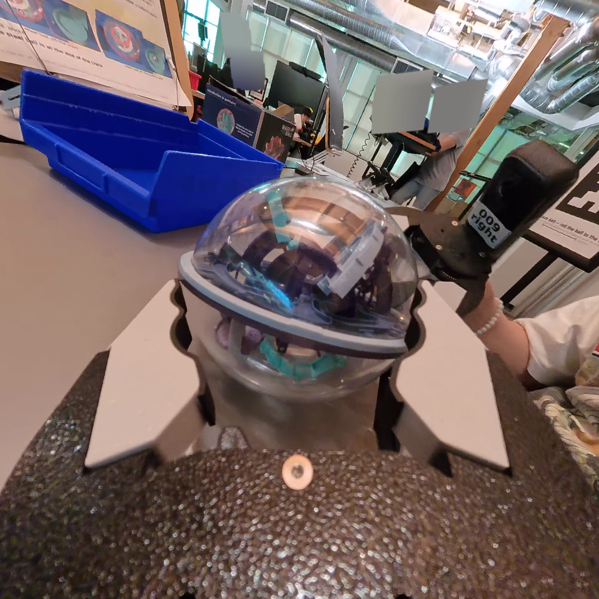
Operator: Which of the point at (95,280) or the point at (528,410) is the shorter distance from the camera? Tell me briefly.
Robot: It's the point at (528,410).
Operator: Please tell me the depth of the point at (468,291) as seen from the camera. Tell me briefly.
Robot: Its depth is about 0.215 metres.
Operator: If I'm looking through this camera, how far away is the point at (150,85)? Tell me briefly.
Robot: Approximately 0.426 metres.
